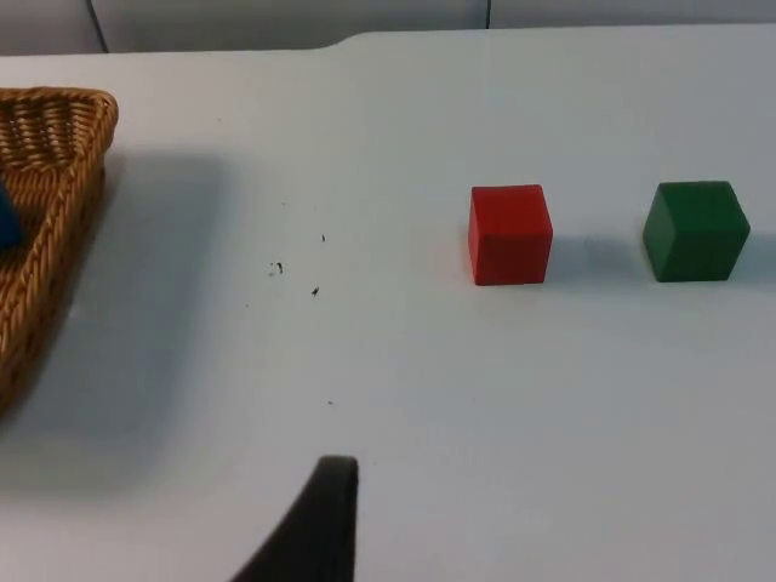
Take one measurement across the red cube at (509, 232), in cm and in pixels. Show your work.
Real span ≈ 6.8 cm
Opposite edges: (508, 185), (512, 283)
Span in the image = √((512 - 508)² + (283 - 185)²) = 98 px
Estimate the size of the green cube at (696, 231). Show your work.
Real span ≈ 7.6 cm
Opposite edges: (643, 231), (749, 231)
Span in the image = 749 - 643 = 106 px
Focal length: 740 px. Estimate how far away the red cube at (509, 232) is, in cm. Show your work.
Depth = focal length · real span / span in the image = 740 · 6.8 / 98 = 51.3 cm
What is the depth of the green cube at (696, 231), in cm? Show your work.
Depth = focal length · real span / span in the image = 740 · 7.6 / 106 = 53.1 cm
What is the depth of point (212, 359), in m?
0.488
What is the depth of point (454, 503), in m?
0.416
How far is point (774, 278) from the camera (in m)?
0.520
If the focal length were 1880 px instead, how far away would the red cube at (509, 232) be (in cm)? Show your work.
Depth = focal length · real span / span in the image = 1880 · 6.8 / 98 = 130.4 cm
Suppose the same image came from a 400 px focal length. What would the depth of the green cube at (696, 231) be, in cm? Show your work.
Depth = focal length · real span / span in the image = 400 · 7.6 / 106 = 28.7 cm
